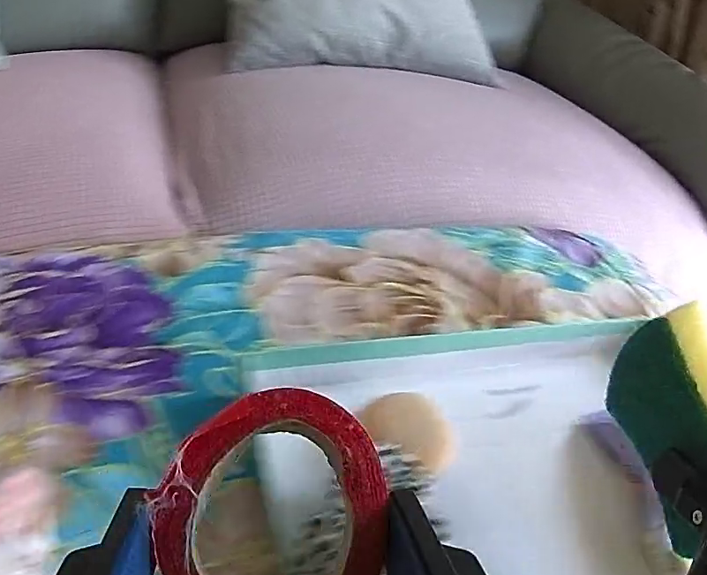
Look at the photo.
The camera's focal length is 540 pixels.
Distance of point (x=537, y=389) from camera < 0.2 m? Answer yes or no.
No

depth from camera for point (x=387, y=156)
~0.532 m

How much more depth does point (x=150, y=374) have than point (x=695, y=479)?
~0.108 m

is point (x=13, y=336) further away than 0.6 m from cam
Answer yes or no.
No

